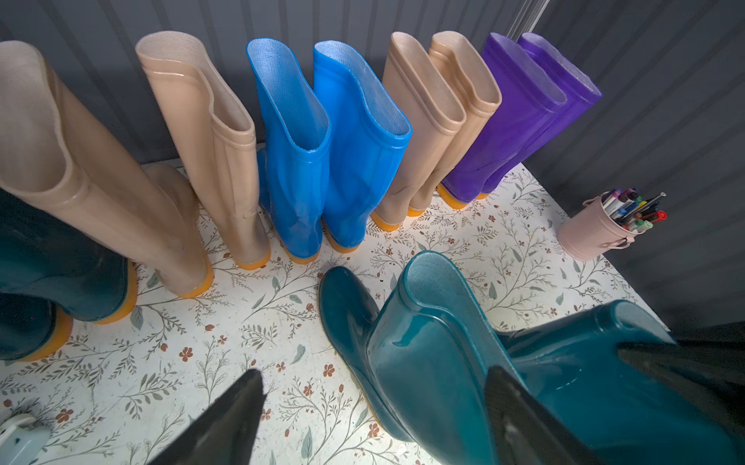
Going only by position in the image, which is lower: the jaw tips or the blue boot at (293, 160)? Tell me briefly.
In the image, the jaw tips appear lower than the blue boot at (293, 160).
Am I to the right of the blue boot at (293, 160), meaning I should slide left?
Yes
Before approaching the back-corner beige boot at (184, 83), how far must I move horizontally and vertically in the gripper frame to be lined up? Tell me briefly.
It's 18.5 cm left and 9.5 cm up.
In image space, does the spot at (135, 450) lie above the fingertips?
No.
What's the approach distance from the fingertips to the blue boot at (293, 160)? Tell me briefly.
17.6 cm along the approach axis.
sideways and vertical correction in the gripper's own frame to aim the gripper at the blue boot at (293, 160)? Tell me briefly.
It's 7.1 cm left and 3.5 cm up.
